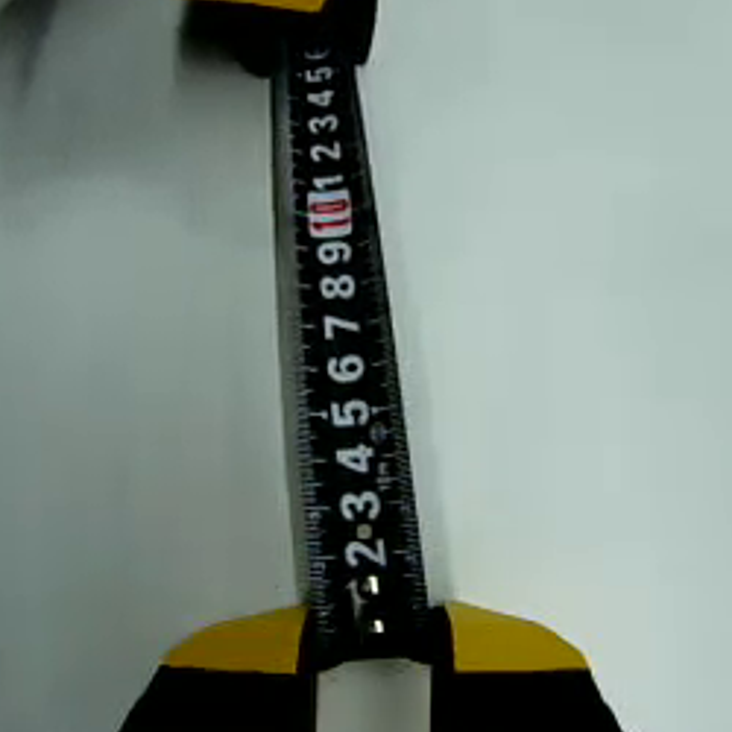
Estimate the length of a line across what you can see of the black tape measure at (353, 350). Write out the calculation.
Actual size ≈ 2.2 cm
Opposite edges: (287, 358), (394, 346)
Apparent size = √((394 - 287)² + (358 - 346)²) = 108 px
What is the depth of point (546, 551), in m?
0.129
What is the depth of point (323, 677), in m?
0.121
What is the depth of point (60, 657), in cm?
12.2
